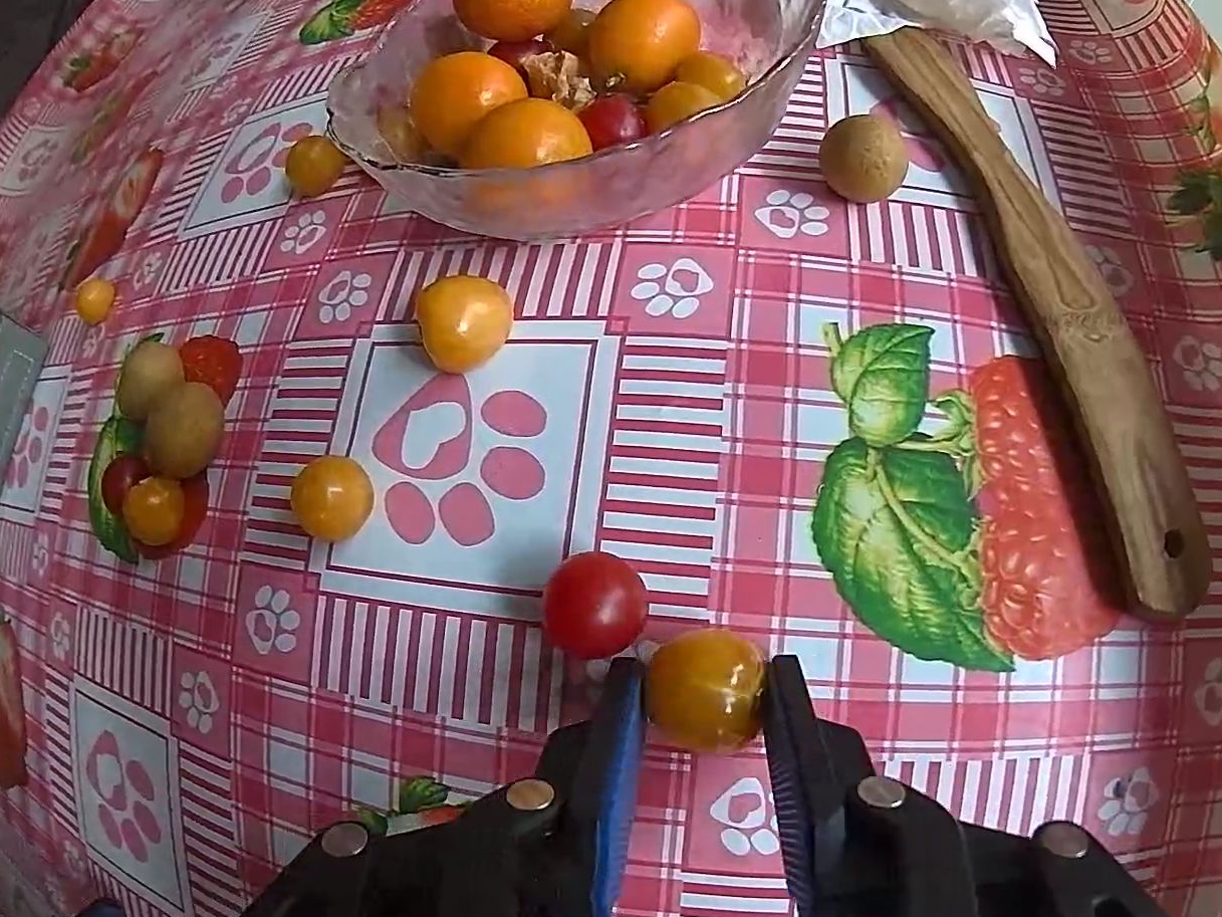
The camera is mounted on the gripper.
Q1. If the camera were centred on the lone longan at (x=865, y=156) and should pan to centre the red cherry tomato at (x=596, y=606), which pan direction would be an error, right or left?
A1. right

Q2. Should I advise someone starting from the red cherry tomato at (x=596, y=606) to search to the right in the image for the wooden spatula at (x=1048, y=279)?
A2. yes

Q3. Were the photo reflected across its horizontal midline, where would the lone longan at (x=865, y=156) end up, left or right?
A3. right

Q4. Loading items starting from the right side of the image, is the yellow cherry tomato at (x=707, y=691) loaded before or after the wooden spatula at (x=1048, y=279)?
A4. after

